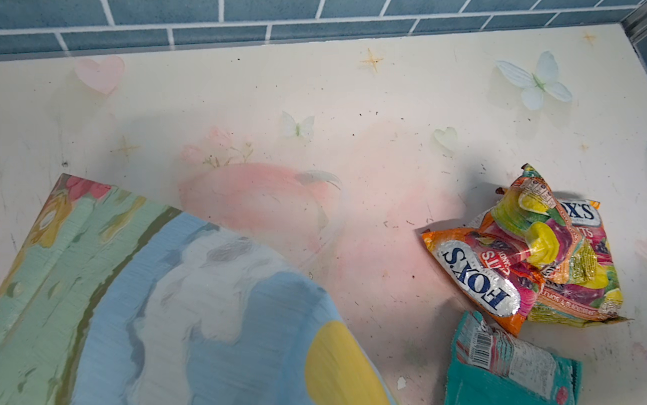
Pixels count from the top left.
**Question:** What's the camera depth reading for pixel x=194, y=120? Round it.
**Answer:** Roughly 0.38 meters

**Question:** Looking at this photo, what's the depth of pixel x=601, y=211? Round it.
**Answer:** Roughly 0.50 meters

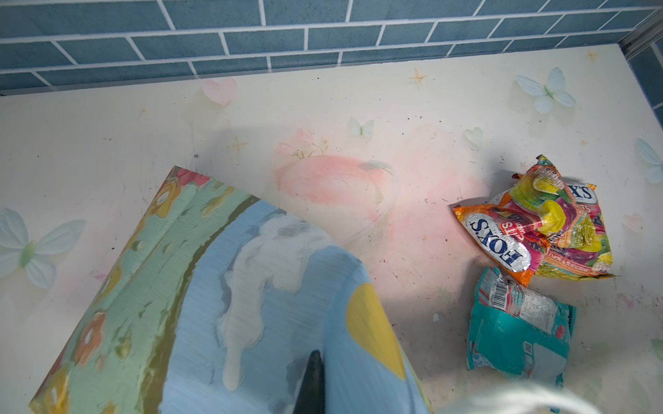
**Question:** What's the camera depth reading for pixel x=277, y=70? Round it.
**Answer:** Roughly 0.41 meters

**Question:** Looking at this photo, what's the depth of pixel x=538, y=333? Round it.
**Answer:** Roughly 0.30 meters

